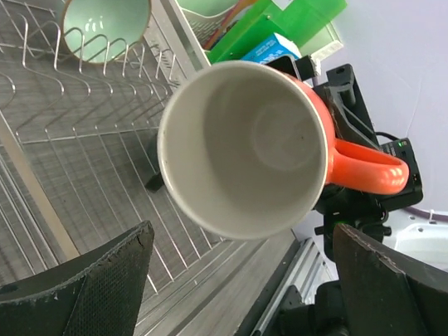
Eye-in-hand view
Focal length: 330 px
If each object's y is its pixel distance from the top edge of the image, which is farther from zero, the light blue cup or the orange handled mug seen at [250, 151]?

the orange handled mug

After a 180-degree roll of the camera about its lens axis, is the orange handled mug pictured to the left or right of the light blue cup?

left

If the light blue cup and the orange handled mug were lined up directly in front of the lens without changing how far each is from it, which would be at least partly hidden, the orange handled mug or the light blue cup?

the light blue cup

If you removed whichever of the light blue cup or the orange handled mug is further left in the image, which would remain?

the orange handled mug

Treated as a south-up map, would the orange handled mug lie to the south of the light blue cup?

no

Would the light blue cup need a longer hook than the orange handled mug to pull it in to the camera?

yes

